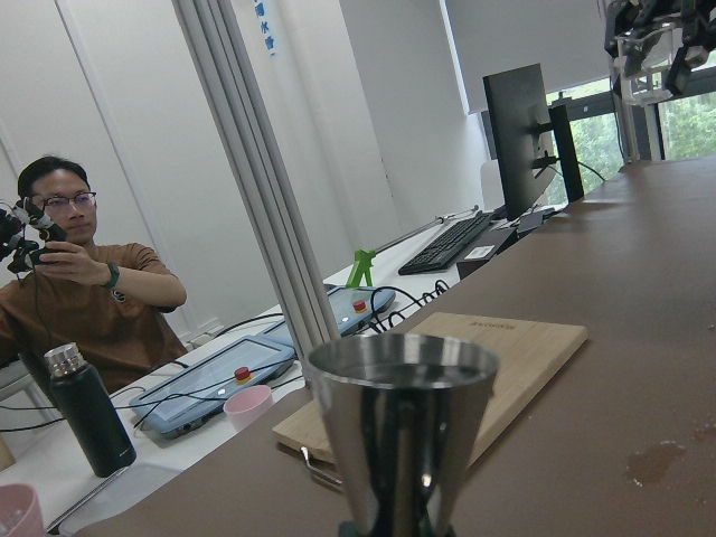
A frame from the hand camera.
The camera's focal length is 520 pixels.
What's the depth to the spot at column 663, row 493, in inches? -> 15.6 inches.
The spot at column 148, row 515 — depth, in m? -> 0.555 meters.
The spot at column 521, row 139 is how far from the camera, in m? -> 1.222 meters.
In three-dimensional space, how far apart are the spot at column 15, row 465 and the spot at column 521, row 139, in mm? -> 1274 millimeters.
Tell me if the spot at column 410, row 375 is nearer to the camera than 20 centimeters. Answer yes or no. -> Yes.
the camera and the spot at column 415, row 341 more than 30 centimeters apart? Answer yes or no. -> No.
